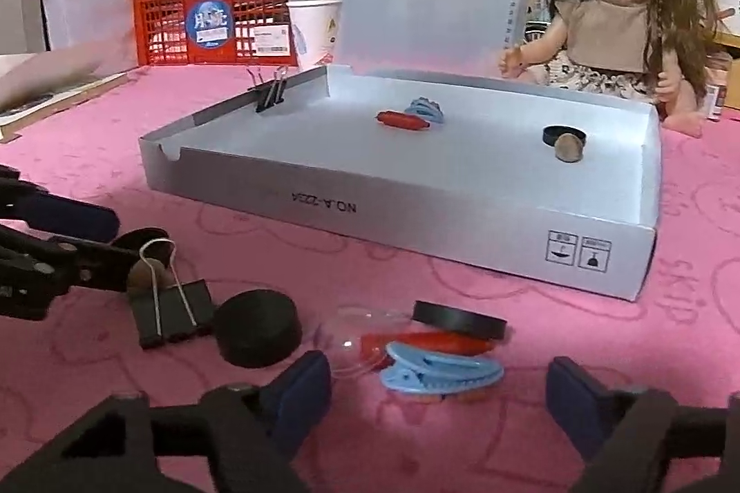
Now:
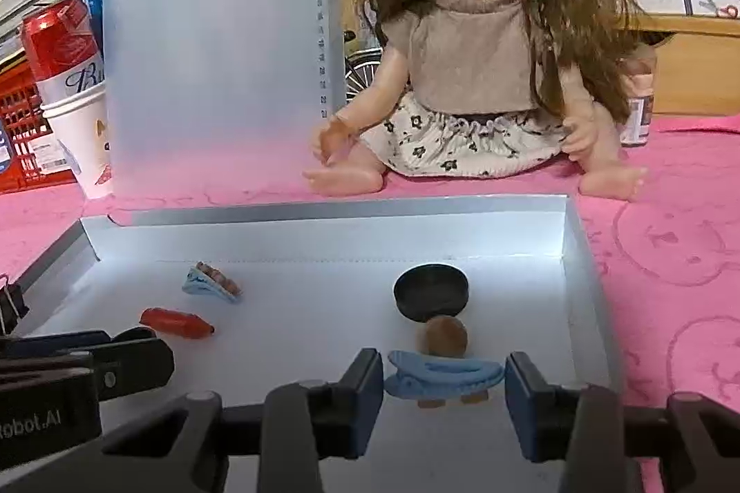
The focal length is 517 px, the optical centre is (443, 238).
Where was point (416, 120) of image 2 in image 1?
[565, 68]
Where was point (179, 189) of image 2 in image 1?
hidden
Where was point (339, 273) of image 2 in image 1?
[509, 122]
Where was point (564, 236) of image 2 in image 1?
[646, 128]
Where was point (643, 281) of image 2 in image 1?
[690, 164]
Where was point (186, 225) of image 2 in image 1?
[410, 81]
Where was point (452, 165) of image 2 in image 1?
hidden
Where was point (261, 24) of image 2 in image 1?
out of view
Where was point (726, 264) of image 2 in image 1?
out of view
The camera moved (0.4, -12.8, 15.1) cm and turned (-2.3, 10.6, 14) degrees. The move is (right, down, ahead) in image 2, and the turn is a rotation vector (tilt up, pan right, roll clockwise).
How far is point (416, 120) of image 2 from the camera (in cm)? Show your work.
Match in image 1: (565, 68)
Lens distortion: too large to triangulate
Estimated depth ≈ 35.5 cm
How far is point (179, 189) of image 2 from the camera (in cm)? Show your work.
Match in image 1: hidden, so can't triangulate
Estimated depth ≈ 37.1 cm
